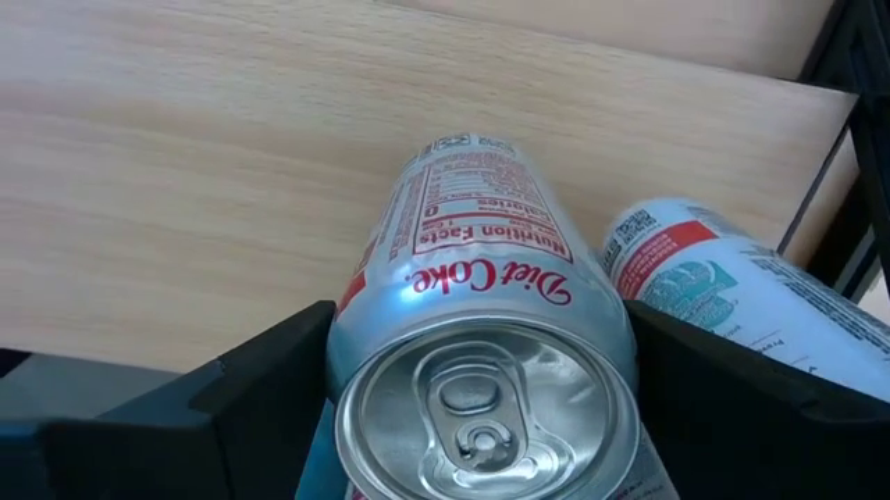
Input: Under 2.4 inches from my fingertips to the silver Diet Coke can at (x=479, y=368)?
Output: yes
